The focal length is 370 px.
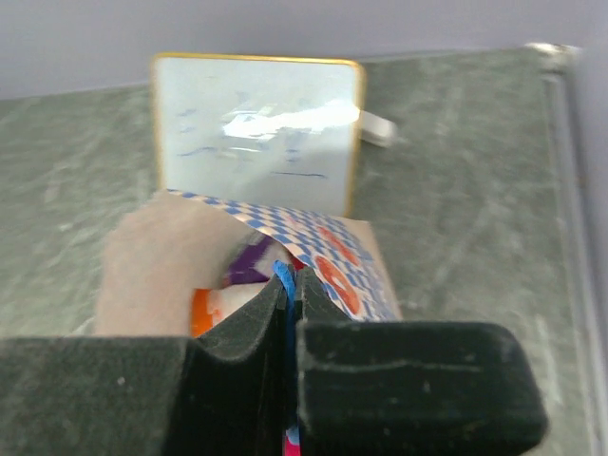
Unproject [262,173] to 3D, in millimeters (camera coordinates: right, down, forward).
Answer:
(-68, -73, 529)

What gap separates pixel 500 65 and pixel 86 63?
0.68 metres

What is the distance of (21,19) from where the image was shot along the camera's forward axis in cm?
55.5

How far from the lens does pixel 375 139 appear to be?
545 millimetres

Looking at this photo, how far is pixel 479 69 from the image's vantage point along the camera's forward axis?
56.0 centimetres

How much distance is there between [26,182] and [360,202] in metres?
0.62

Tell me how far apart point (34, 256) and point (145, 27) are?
43.2 centimetres

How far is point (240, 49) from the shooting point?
603mm

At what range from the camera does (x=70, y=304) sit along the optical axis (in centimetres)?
60.7

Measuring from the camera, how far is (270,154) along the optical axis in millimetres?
518

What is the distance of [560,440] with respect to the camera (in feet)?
1.41

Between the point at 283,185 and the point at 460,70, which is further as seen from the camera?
the point at 460,70

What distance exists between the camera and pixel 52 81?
69.8 cm

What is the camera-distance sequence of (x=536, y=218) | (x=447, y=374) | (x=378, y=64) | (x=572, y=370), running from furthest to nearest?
(x=378, y=64) > (x=536, y=218) > (x=572, y=370) > (x=447, y=374)

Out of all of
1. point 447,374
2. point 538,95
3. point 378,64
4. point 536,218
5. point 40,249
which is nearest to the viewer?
point 447,374

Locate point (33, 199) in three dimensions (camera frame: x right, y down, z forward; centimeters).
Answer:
(-50.7, -4.8, 67.5)

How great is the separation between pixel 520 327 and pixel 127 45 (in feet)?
2.34

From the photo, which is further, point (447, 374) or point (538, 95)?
point (538, 95)

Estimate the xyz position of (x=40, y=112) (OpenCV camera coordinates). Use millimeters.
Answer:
(-531, -221, 723)

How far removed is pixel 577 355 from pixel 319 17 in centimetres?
55.9

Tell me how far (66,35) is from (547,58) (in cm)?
74.1

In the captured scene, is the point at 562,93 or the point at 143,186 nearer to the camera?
the point at 562,93

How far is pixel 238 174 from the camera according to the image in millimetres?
539
